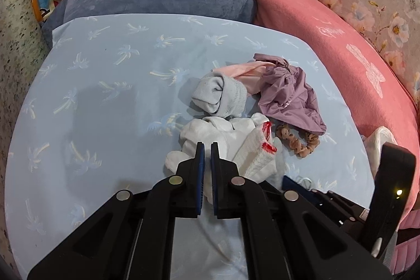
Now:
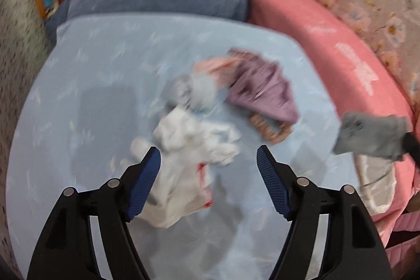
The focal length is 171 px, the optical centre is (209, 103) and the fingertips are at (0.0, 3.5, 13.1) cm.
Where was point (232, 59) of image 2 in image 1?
[256, 65]
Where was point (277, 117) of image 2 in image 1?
[306, 128]
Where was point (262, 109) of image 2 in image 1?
[292, 120]
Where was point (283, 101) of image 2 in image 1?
[310, 110]
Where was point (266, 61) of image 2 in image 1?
[291, 67]
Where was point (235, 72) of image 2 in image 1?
[261, 81]
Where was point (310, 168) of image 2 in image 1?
[333, 180]
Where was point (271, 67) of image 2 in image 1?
[296, 74]
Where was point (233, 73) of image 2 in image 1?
[257, 82]
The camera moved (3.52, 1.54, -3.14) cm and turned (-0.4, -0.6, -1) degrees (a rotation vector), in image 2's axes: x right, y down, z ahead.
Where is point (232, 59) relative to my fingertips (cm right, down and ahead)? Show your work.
In image 1: (256, 65)
Lens distortion: small
With the camera's turn undone = (256, 65) rotated by (0.4, 0.6, 1) degrees = (259, 64)
Disparity in x = 259 - 232 = 27 px
Pixels from centre = 259 - 209 = 50 px
Depth = (focal length · move right - pixels from centre · move ahead) / disparity = (171 · 3.52 - 50 · (-3.14)) / 27 = (601.92 - (-157)) / 27 = 758.92 / 27 = 28.1 cm
Right of the camera ≈ 4.0 cm
Down from the camera ≈ -7.5 cm
From the fingertips = (right, down, depth) - fingertips = (4.0, -7.5, 28.1) - (0.0, 3.5, 13.1) = (4.0, -11.0, 15.0) cm
Is that point where the fingertips would close? no
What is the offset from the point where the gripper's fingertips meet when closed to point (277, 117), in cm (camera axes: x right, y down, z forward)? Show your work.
In image 1: (306, 128)
Lens distortion: too large to triangulate
Depth ≈ 22.8 cm
Right of the camera ≈ 9.6 cm
Down from the camera ≈ 1.9 cm
From the fingertips = (right, down, depth) - fingertips = (9.6, 1.9, 22.8) - (0.0, 3.5, 13.1) = (9.6, -1.6, 9.7) cm
Is that point where the fingertips would close? no
